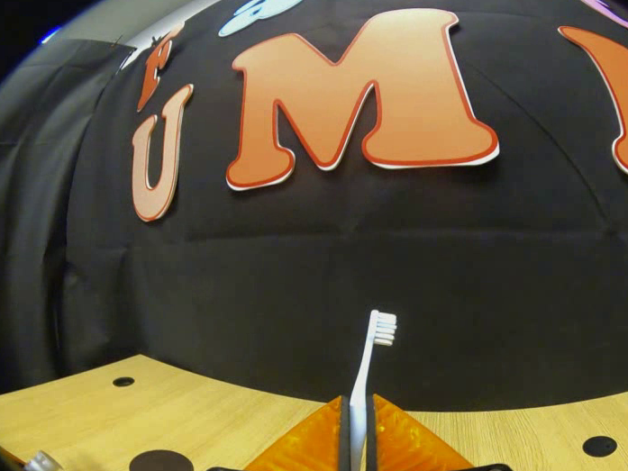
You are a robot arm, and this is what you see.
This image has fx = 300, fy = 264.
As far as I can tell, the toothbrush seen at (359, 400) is 118 millimeters from the camera.
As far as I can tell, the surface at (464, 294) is 277 millimeters from the camera.
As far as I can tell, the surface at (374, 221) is 315 millimeters from the camera.
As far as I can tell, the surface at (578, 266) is 213 millimeters from the camera.
